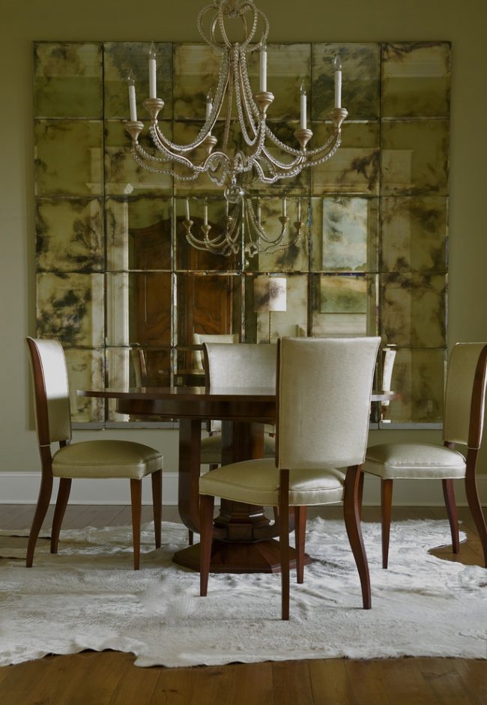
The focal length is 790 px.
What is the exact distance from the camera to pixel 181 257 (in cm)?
506

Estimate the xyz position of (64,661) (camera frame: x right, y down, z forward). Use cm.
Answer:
(-52, 90, 230)

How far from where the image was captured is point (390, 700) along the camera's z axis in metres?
2.05

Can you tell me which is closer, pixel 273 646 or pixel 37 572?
pixel 273 646

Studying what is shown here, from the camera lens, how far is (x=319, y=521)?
173 inches

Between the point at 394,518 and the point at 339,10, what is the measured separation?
3225 mm

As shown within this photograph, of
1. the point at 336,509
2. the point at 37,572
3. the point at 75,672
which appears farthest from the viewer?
the point at 336,509

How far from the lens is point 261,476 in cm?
278

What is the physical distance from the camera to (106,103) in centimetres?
507

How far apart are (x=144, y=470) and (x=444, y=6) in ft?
12.0

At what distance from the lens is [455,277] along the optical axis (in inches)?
201

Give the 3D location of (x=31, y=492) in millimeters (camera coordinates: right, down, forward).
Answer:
(-1368, 906, 5086)

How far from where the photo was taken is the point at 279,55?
5055mm

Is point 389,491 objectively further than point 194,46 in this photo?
No

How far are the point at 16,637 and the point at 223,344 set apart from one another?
2.04m

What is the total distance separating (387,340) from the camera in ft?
16.6

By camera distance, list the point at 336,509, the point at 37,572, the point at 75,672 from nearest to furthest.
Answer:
the point at 75,672 < the point at 37,572 < the point at 336,509

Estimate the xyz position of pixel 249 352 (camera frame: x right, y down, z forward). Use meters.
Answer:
(0.03, 0.00, 4.22)

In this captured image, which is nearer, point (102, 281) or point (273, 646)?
point (273, 646)

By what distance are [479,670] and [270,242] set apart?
3292 millimetres

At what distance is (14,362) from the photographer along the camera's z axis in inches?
201

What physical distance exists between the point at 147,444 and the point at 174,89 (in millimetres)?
2299

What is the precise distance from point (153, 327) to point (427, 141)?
213cm
